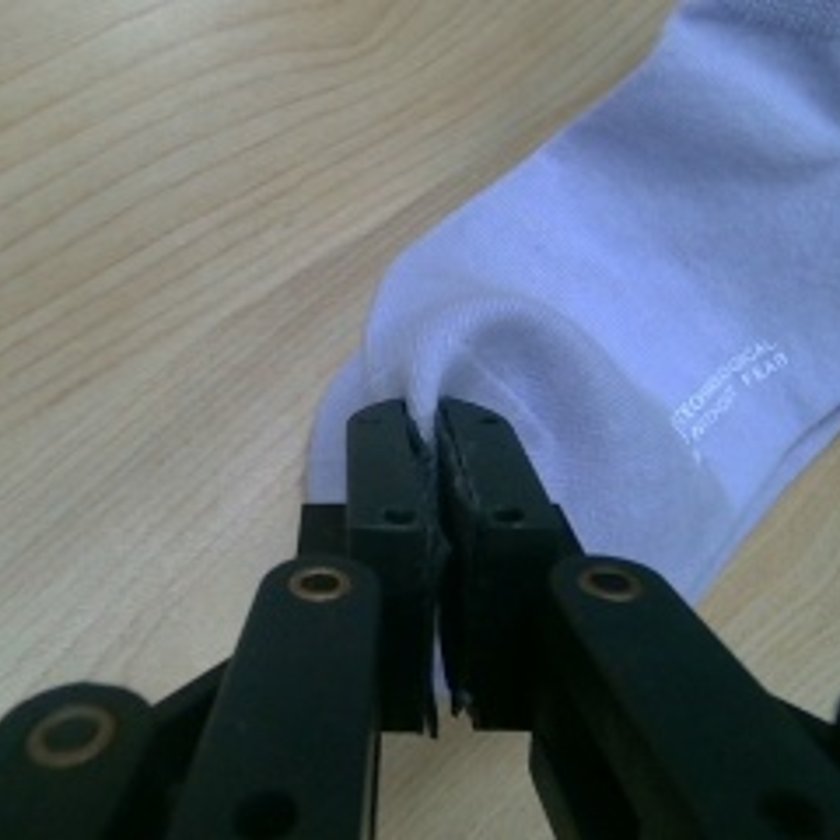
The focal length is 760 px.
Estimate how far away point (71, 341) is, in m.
0.155
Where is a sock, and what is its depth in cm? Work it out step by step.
Pixel: (743, 257)
Endpoints: (565, 130), (833, 435)
Span in the image = sqrt((833 - 565)^2 + (435 - 130)^2) = 406 px
Real span ≈ 9.2 cm
Depth = focal length * real span / span in the image = 760 * 9.2 / 406 = 17.2 cm
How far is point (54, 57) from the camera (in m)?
0.184
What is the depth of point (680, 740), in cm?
5.3
